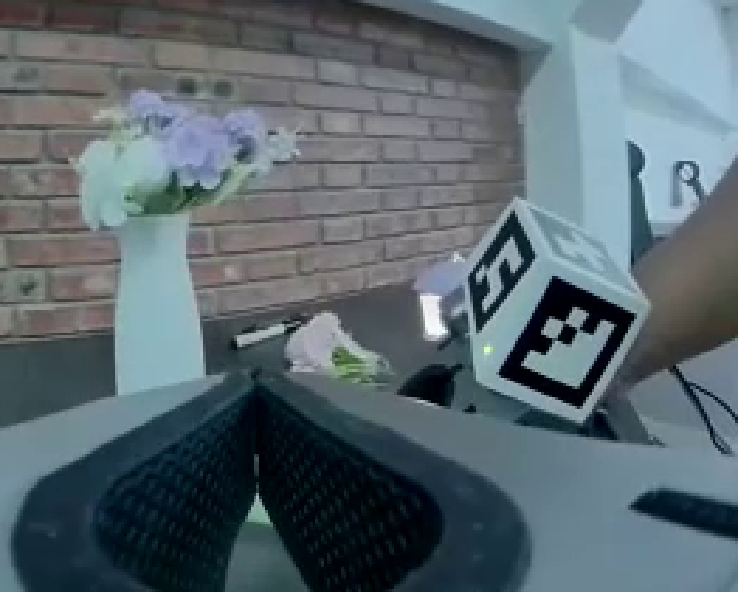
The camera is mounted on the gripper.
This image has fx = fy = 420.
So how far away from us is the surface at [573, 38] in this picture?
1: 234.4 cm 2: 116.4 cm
2
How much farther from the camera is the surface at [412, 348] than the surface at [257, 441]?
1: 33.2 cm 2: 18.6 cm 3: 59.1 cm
3
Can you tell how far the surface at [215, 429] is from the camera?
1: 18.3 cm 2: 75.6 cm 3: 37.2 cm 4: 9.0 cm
4
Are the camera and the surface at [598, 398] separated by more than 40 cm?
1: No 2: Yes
1
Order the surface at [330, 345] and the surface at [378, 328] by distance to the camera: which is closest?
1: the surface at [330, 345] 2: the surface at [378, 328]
1
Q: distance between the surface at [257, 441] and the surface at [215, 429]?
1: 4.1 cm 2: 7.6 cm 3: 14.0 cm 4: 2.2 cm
4
